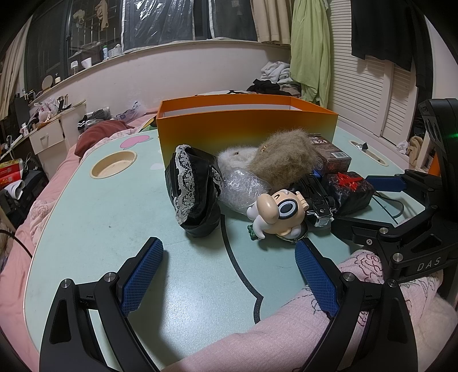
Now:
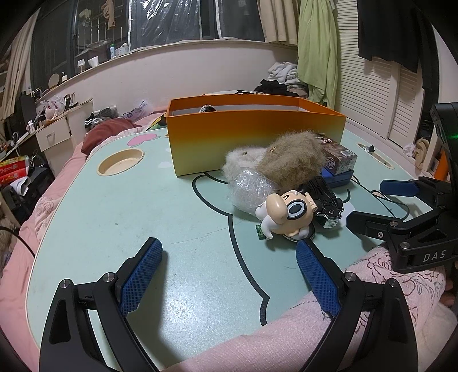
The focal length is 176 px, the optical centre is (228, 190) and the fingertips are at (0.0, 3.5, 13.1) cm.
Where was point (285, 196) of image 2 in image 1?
[276, 196]
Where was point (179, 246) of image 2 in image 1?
[172, 248]
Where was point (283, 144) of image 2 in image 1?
[274, 143]
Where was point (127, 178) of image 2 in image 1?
[120, 181]
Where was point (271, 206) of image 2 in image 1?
[262, 206]
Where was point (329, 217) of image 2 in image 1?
[320, 216]
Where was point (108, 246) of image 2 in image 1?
[102, 249]
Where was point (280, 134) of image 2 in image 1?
[272, 133]
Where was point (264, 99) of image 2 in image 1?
[256, 99]
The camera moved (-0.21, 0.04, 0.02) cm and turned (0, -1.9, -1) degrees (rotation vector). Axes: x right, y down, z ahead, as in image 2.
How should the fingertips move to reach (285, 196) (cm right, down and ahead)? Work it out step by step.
Same point in image 1: (276, 196)
Lens distortion: small
Corrected for the turn = (276, 196) rotated by (0, 1.9, 1) degrees = (282, 197)
Disparity in x = 282 − 285 = -3 px, too small to triangulate
Estimated depth ≈ 11.2 cm
Right of the camera ≈ 3.8 cm
Down from the camera ≈ 0.4 cm
From the fingertips = (right, down, depth) − fingertips = (3.8, 0.4, 11.2) − (0.0, 3.5, 13.1) = (3.8, -3.1, -1.9) cm
If I closed now, would that point be between the fingertips? no
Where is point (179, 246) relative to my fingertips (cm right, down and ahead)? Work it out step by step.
Same point in image 1: (172, 248)
Lens distortion: small
Corrected for the turn = (172, 248) rotated by (0, 1.9, 1) degrees = (177, 246)
Disparity in x = 177 − 179 = -2 px, too small to triangulate
Estimated depth ≈ 12.3 cm
Right of the camera ≈ -3.6 cm
Down from the camera ≈ 4.2 cm
From the fingertips = (right, down, depth) − fingertips = (-3.6, 4.2, 12.3) − (0.0, 3.5, 13.1) = (-3.6, 0.7, -0.8) cm
If I closed now, would that point be between the fingertips? maybe
